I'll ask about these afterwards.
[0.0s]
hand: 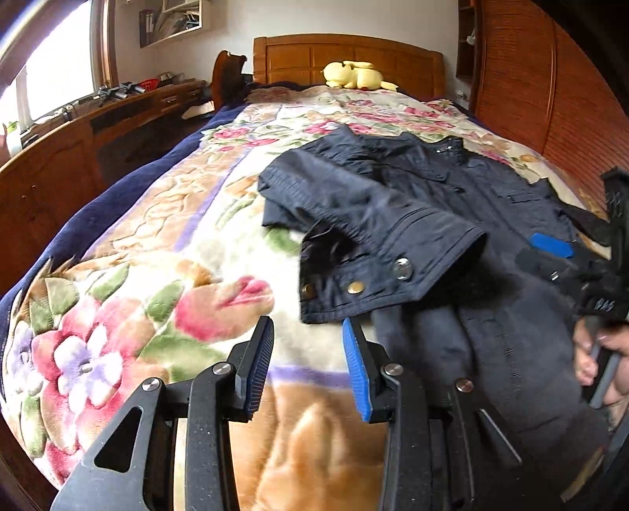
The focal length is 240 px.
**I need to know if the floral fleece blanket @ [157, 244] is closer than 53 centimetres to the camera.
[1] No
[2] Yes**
2

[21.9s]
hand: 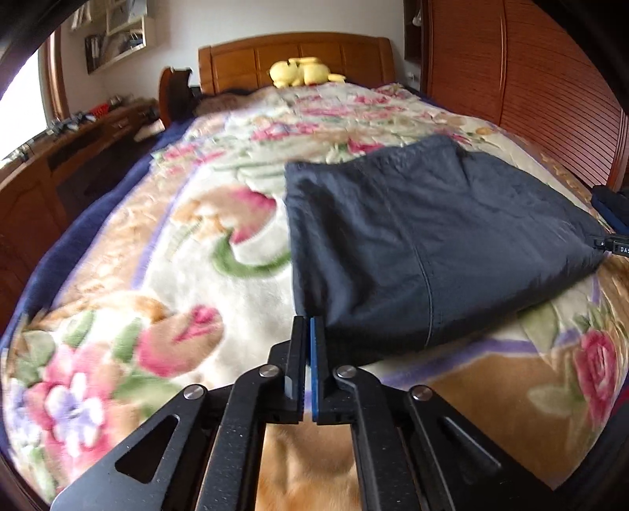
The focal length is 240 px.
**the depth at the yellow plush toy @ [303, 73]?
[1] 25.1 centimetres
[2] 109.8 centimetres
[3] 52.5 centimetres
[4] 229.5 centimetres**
2

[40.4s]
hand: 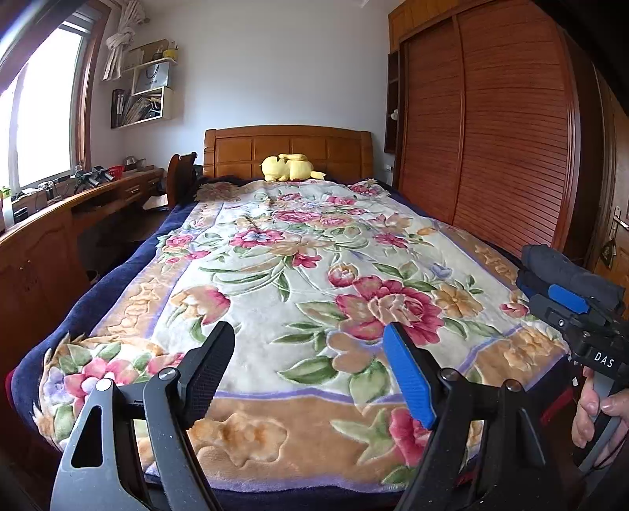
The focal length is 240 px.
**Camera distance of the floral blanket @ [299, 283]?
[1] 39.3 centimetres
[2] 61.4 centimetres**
2

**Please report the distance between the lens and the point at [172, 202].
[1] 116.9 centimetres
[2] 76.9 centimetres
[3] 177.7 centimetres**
1

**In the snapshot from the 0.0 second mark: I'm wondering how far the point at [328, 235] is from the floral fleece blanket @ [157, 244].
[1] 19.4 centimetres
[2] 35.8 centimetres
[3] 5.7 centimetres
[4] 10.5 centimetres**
1

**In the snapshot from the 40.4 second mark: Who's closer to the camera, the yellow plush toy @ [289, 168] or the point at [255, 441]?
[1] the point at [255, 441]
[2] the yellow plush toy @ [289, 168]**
1

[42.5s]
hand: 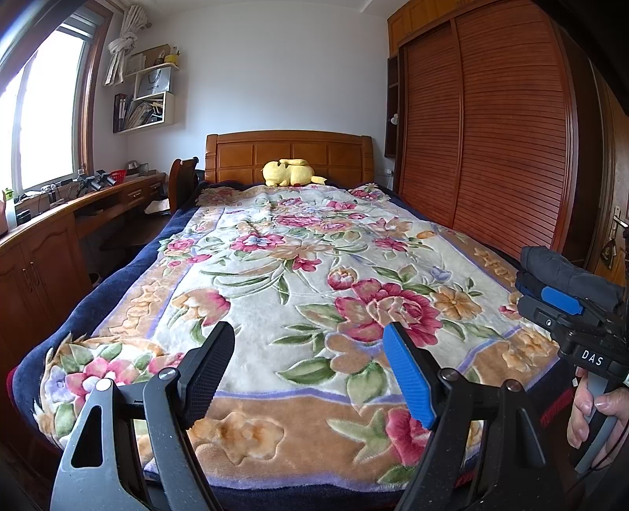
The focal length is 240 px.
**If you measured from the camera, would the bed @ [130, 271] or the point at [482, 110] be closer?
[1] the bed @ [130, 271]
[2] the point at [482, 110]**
1

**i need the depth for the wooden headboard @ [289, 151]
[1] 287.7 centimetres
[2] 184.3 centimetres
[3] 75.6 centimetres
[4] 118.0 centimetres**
2

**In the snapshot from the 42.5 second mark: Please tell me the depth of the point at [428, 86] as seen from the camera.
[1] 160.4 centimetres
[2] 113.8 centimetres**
2

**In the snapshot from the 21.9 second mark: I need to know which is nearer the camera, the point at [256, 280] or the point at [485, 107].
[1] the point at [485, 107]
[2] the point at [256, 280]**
2

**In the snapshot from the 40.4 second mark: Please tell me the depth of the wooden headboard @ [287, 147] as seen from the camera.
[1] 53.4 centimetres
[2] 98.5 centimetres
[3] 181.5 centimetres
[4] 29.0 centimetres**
3

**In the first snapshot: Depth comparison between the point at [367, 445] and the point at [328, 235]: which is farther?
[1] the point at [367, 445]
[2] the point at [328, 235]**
2

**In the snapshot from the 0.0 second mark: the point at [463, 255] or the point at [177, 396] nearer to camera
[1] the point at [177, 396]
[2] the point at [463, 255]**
1

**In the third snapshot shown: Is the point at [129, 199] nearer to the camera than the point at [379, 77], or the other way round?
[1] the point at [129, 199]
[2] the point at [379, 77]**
1

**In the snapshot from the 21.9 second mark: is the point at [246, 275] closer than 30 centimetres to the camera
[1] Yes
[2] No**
1

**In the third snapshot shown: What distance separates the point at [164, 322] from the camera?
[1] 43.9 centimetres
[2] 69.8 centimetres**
1

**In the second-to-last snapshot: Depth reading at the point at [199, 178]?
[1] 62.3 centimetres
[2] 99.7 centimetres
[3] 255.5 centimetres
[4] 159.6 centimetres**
4

